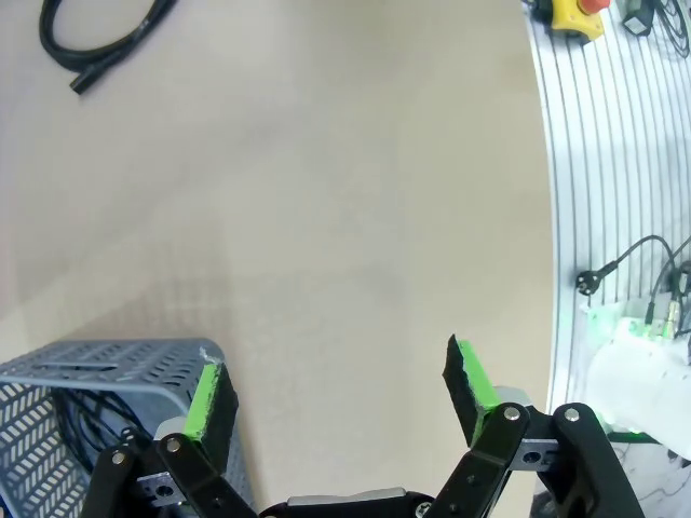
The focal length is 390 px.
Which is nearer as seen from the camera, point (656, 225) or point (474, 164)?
point (474, 164)

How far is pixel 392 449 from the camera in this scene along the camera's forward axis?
35.3cm

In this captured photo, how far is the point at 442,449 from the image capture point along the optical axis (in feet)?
1.176

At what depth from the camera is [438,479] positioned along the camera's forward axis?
0.364 meters

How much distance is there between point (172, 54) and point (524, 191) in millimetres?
343

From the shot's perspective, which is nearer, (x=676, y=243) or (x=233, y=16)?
(x=233, y=16)

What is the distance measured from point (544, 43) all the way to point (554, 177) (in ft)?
0.667

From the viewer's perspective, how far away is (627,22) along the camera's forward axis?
44.1 cm

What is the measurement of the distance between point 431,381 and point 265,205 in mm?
216

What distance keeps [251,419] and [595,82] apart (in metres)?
0.645

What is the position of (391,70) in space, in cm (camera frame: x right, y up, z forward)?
(3.8, 16.8, 30.8)

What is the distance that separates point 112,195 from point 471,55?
13.67 inches

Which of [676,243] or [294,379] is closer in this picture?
[294,379]

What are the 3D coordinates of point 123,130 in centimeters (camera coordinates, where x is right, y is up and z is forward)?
(-19.9, 12.0, 29.3)

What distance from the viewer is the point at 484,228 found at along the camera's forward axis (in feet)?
1.092

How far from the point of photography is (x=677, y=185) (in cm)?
50.2

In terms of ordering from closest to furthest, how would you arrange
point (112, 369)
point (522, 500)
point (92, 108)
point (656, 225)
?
point (112, 369), point (92, 108), point (522, 500), point (656, 225)

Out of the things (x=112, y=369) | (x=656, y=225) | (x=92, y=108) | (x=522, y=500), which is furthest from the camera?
(x=656, y=225)

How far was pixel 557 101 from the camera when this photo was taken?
0.467m

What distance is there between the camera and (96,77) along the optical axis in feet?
0.907

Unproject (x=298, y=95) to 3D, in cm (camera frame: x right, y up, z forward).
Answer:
(-4.1, 14.1, 30.5)

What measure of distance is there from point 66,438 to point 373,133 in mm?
435

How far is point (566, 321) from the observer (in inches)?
19.96
